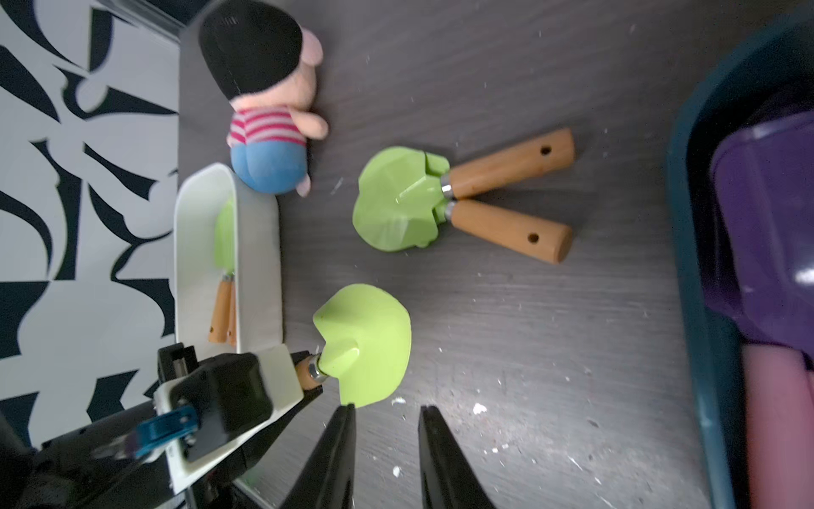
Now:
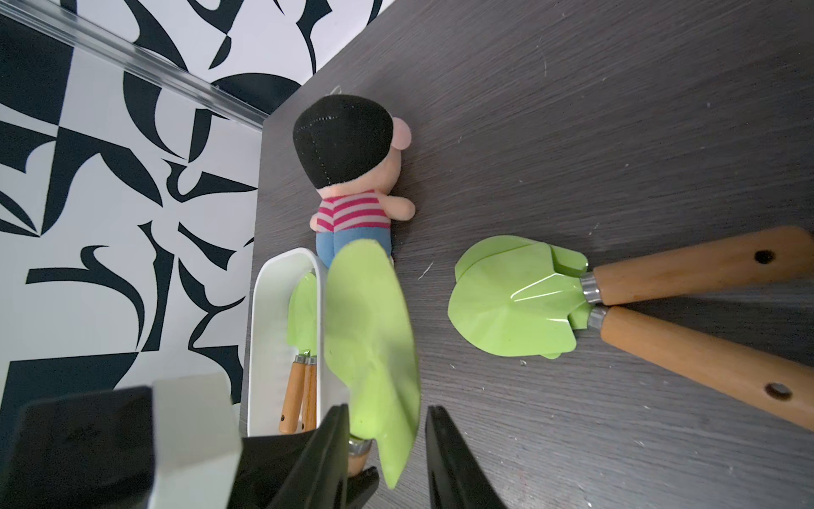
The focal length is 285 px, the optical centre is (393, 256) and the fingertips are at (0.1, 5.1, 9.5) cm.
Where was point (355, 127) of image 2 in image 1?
[261, 33]
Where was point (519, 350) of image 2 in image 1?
[401, 243]
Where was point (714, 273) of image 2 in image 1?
[518, 165]
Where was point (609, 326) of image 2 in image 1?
[455, 214]
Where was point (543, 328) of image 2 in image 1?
[417, 222]
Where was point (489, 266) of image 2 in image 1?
[382, 175]
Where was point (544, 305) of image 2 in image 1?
[418, 203]
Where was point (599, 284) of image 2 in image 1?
[451, 181]
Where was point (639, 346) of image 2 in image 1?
[471, 226]
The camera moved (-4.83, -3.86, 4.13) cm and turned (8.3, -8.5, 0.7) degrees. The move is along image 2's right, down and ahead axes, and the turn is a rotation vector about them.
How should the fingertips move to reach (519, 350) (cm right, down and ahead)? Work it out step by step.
Same point in image 1: (401, 243)
Lens distortion: small
Corrected for the turn = (401, 243) rotated by (-8.3, 8.5, -0.7) degrees = (444, 284)
Parallax in x = 444 - 519 = -75 px
Pixels from centre = 444 - 393 = 51 px
Depth = (focal length × move right - pixels from centre × move ahead) / parallax = (285 × (-4.83) - 51 × 4.13) / (-75) = (-1376.55 - 210.63) / (-75) = -1587.18 / (-75) = 21.2 cm
Right of the camera ≈ 9.4 cm
Down from the camera ≈ 6.5 cm
Offset = (right, down, depth) - fingertips = (9.4, 6.5, 21.2) - (0.1, 5.1, 9.5) = (9.3, 1.4, 11.7) cm
Between the fingers? no
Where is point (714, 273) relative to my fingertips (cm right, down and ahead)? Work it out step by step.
Same point in image 1: (518, 165)
Lens distortion: small
Corrected for the turn = (518, 165) rotated by (-8.3, 8.5, -0.7) degrees = (566, 202)
Parallax in x = 566 - 714 = -148 px
Pixels from centre = 566 - 393 = 173 px
Depth = (focal length × move right - pixels from centre × move ahead) / parallax = (285 × (-4.83) - 173 × 4.13) / (-148) = (-1376.55 - 714.49) / (-148) = -2091.04 / (-148) = 14.1 cm
Right of the camera = (x - centre x) × depth / focal length = (714 - 393) × 14.1 / 285 = 15.9 cm
Down from the camera = (y - centre y) × depth / focal length = (273 - 256) × 14.1 / 285 = 0.8 cm
Offset = (right, down, depth) - fingertips = (15.9, 0.8, 14.1) - (0.1, 5.1, 9.5) = (15.8, -4.3, 4.6) cm
Between the fingers? no
